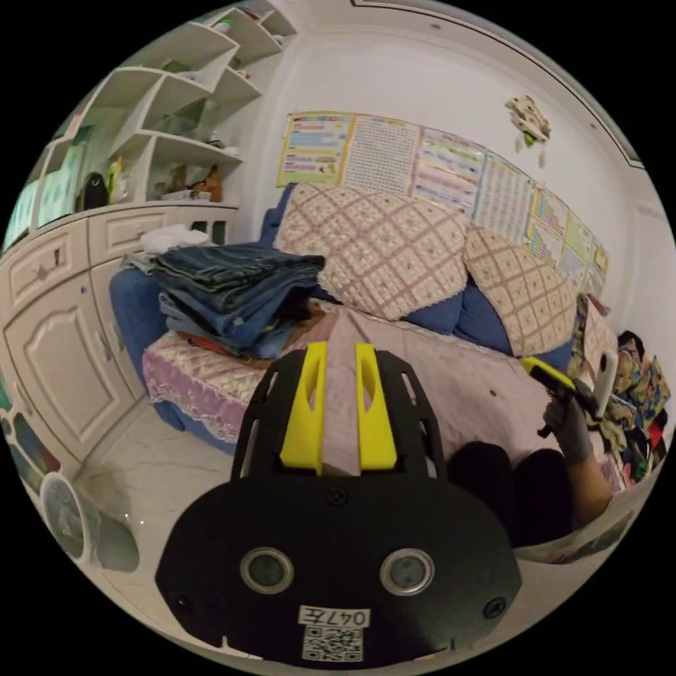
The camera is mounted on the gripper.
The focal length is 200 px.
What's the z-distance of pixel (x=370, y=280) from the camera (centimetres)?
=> 186.8 centimetres.
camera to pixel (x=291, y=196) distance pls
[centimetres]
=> 191.0 centimetres.
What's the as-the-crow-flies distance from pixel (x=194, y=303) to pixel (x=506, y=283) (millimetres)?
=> 2766 millimetres.
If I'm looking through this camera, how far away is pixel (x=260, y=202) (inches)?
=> 106.4 inches.
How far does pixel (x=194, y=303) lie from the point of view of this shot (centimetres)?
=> 73.2 centimetres.
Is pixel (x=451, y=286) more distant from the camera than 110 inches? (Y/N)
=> N.
